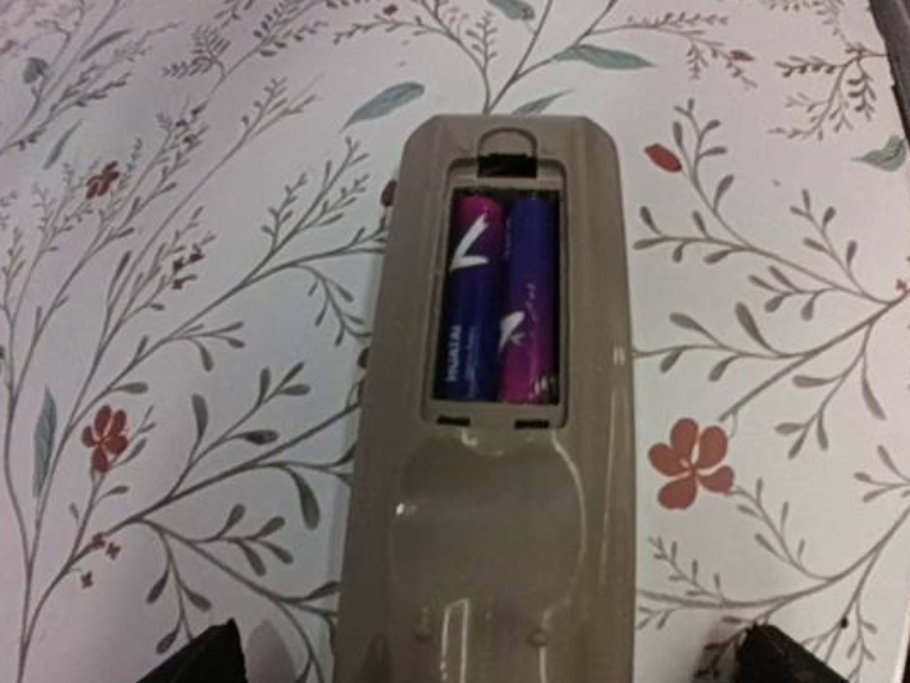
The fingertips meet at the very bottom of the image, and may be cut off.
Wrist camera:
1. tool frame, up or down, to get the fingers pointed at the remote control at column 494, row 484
up
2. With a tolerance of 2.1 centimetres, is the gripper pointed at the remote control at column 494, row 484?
no
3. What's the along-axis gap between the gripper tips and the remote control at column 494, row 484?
about 0.4 inches
